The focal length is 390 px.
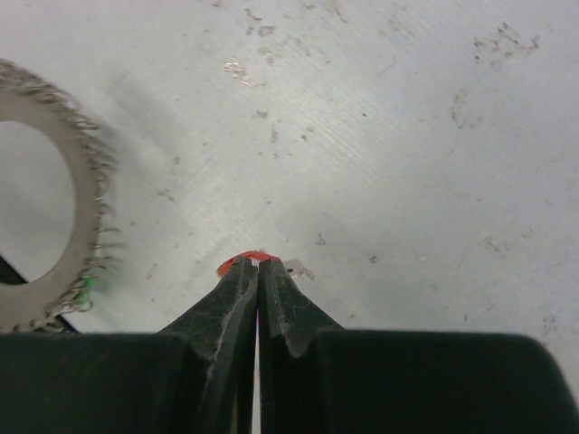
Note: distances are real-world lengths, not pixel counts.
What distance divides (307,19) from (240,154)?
9.9 centimetres

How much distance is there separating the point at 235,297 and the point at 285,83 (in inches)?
7.82

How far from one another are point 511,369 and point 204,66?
0.896ft

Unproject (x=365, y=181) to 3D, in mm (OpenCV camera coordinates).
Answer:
(50, -24, 266)

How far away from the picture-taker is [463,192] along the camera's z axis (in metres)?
0.262

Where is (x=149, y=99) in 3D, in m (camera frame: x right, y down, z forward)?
(-0.099, -0.084, 0.272)

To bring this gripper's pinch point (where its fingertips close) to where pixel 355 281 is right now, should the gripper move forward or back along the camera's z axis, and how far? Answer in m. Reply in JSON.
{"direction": "forward", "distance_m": 0.123}

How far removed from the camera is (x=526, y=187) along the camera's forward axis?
10.18 inches

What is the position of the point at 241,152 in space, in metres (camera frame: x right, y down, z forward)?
(-0.034, -0.045, 0.271)

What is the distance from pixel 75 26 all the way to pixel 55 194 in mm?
124

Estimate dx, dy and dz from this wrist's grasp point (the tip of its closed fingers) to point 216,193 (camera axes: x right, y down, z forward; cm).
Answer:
(-3.9, -3.4, 12.5)

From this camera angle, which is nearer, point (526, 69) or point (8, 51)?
point (526, 69)

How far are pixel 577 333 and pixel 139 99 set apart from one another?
1.093 feet

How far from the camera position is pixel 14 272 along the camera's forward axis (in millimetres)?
291

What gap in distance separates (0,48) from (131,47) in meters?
0.105

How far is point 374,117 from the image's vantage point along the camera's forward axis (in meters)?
0.262

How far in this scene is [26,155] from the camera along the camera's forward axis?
0.283 meters

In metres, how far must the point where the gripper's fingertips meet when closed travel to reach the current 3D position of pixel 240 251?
0.130

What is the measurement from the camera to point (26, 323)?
180 millimetres

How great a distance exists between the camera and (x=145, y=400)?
0.035 metres

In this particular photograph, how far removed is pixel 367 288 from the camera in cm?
27.2

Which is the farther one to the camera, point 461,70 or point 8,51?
point 8,51

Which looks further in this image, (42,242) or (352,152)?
(42,242)

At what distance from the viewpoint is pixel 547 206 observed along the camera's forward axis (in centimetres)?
25.9

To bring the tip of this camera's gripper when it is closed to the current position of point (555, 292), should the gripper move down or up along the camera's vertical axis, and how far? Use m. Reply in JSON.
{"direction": "down", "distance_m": 0.031}
